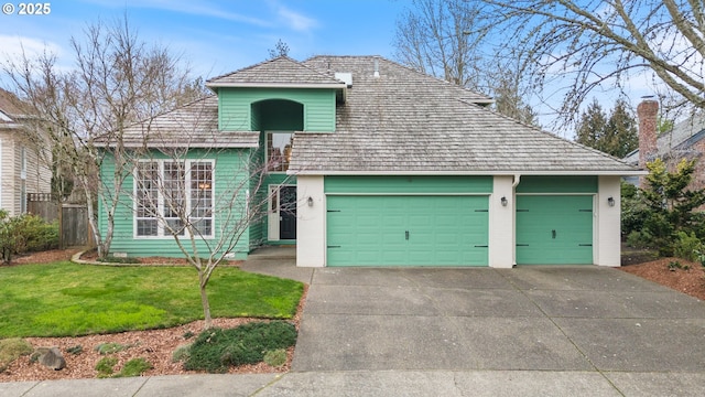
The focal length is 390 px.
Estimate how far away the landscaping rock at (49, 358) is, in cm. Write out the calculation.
Endpoints: (37, 360), (65, 360)
Actual size ≈ 32.4 cm
Size in pixels = 65 - 37 = 28 px
Depth = focal length × actual size / size in pixels = 390 × 32.4 / 28 = 451.3 cm
